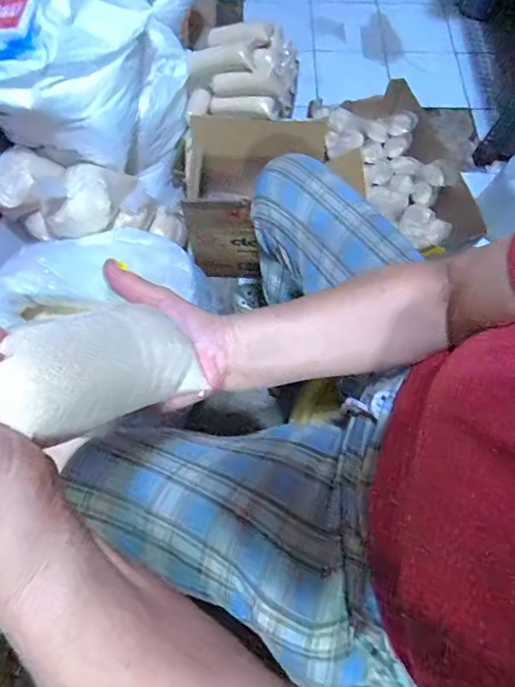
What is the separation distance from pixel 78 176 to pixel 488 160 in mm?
924

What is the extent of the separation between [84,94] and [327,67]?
30.04 inches

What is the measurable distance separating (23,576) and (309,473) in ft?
1.013

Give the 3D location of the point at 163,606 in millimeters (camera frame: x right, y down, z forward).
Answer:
(-44, 118, 253)

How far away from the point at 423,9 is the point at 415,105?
0.620m

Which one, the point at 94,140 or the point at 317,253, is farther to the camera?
the point at 94,140

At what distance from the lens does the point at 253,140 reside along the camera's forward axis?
75.7cm

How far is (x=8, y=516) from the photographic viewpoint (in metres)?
0.199

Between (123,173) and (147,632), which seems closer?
(147,632)

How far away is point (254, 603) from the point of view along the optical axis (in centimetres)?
44.4

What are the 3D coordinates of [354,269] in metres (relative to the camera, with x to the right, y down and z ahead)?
(0.116, -0.093, 0.516)

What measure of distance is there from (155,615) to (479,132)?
47.85 inches

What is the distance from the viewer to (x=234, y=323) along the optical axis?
1.194 ft

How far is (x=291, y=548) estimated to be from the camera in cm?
45.2

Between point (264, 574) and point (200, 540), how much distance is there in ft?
0.210

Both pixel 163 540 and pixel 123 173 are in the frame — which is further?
pixel 123 173

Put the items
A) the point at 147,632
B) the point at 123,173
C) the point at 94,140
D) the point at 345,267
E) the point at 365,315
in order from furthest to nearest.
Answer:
1. the point at 123,173
2. the point at 94,140
3. the point at 345,267
4. the point at 365,315
5. the point at 147,632

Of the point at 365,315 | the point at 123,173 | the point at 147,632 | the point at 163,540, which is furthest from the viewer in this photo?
the point at 123,173

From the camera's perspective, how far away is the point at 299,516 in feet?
1.520

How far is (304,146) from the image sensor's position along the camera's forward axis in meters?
0.760

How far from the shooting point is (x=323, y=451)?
0.501 meters

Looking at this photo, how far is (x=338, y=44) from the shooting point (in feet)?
3.547

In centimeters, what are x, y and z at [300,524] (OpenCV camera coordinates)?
(4.2, 15.4, 46.0)
